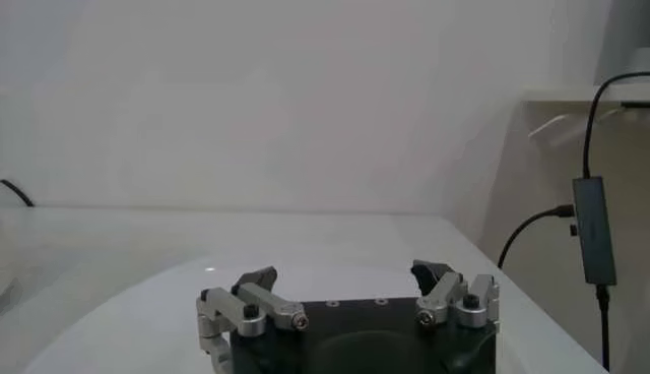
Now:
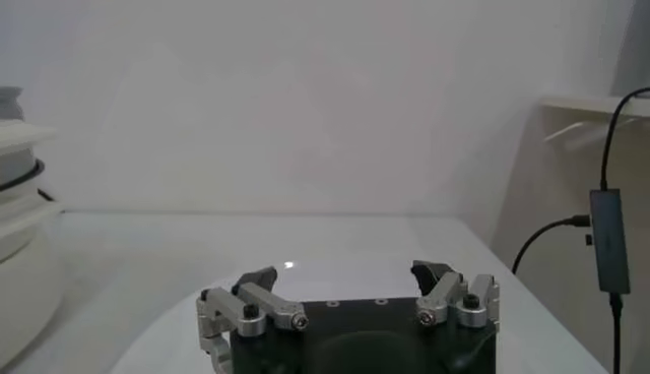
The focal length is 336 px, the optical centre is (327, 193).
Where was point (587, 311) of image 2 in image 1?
[574, 310]
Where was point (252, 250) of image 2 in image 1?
[229, 242]
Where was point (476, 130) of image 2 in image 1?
[461, 125]
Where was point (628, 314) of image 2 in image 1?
[617, 308]
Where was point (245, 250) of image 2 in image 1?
[221, 242]
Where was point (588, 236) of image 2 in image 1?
[572, 226]
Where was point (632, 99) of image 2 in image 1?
[611, 85]
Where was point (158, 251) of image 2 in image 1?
[130, 242]
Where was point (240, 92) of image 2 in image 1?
[222, 83]
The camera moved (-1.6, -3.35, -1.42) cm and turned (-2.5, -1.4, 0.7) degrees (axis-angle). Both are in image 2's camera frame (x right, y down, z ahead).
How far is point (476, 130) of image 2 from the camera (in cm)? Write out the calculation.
In image 1: (461, 125)
Lens distortion: small
Corrected for the turn = (461, 125) rotated by (2.5, 1.4, -0.7) degrees = (471, 107)
Disparity in y = 107 − 130 = -23 px
Pixels from centre = 107 − 193 = -86 px
Depth = (focal length × move down − pixels from centre × move ahead) / disparity = (336 × (-3.35) − (-86) × (-1.42)) / (-23) = (-1125.6 − 122.12) / (-23) = -1247.72 / (-23) = 54.2 cm
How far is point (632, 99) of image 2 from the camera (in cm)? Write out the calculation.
In image 1: (611, 85)
Lens distortion: small
Corrected for the turn = (611, 85) rotated by (2.5, 1.4, -0.7) degrees = (629, 62)
Disparity in y = 62 − 99 = -37 px
Pixels from centre = 62 − 193 = -131 px
Depth = (focal length × move down − pixels from centre × move ahead) / disparity = (336 × (-3.35) − (-131) × (-1.42)) / (-37) = (-1125.6 − 186.02) / (-37) = -1311.62 / (-37) = 35.4 cm
